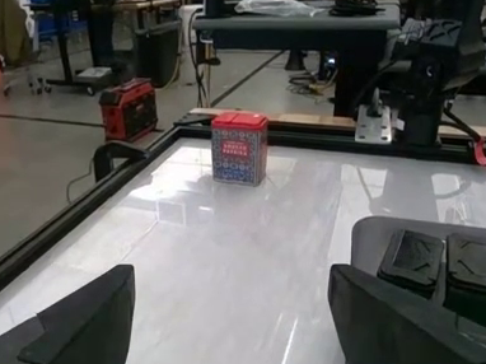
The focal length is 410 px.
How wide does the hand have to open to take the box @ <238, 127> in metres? 0.070 m
